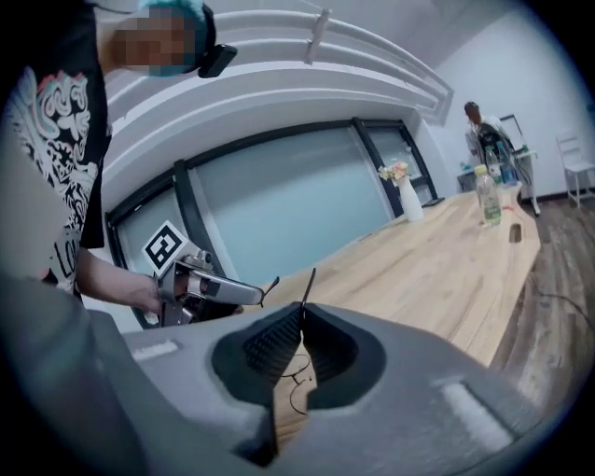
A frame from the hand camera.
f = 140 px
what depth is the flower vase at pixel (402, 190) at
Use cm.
65.4 cm
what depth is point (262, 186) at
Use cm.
119.7 cm
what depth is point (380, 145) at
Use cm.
151.5 cm
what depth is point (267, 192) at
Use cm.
120.4 cm
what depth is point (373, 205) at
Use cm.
140.6 cm
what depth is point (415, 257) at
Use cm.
33.7 cm
